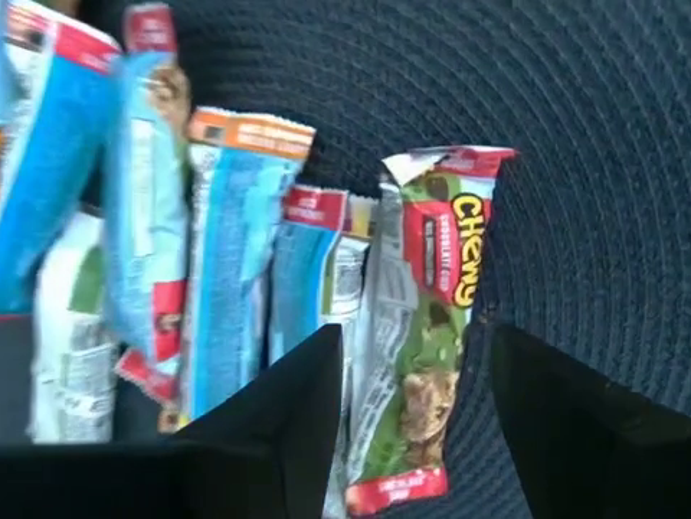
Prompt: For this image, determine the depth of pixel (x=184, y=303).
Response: 18.3 cm

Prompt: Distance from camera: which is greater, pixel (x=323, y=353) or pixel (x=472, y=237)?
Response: pixel (x=472, y=237)

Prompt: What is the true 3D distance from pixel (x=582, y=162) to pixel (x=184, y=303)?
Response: 14.7 cm

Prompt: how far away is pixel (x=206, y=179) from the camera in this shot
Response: 16.4 cm

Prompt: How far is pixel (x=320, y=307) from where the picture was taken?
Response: 16.5 cm

